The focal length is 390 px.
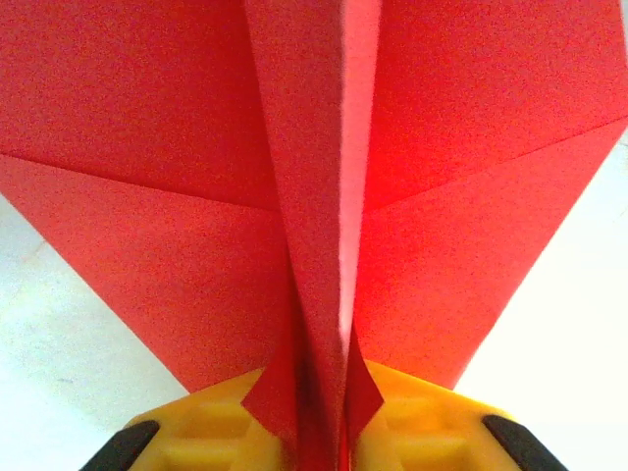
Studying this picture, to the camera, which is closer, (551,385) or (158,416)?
(158,416)

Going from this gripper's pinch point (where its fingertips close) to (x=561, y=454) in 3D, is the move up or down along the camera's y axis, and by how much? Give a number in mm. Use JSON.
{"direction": "down", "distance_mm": 28}

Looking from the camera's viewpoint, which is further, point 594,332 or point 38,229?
point 594,332

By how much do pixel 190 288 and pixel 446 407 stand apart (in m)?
0.056

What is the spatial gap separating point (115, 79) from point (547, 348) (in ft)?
0.380

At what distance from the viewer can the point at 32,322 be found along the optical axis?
8.3 cm

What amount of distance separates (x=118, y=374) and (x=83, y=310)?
0.017 m

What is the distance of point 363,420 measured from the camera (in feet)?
0.210

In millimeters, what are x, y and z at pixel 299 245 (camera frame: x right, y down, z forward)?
(-3, 2, 69)

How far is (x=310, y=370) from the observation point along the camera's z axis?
0.080 m

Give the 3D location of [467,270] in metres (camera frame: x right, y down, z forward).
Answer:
(0.037, 0.008, 0.092)

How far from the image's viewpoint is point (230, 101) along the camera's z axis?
0.075m

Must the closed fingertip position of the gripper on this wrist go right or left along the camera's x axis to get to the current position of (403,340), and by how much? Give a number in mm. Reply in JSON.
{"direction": "right", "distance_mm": 20}

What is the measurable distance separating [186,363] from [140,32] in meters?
0.068

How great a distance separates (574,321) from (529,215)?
0.030 metres

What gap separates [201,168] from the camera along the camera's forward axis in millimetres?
80

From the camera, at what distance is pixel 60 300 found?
0.082 meters

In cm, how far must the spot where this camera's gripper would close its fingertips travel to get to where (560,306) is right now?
6.2

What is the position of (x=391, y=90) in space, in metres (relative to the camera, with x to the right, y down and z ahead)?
(0.016, -0.030, 0.079)

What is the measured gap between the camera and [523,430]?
6.1cm

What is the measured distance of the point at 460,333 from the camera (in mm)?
94

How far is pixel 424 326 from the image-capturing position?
9.2cm

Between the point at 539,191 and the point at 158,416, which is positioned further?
the point at 539,191

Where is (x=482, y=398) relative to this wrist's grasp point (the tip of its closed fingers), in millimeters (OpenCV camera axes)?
(43, 8, 7)

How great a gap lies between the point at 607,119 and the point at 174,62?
9.5cm
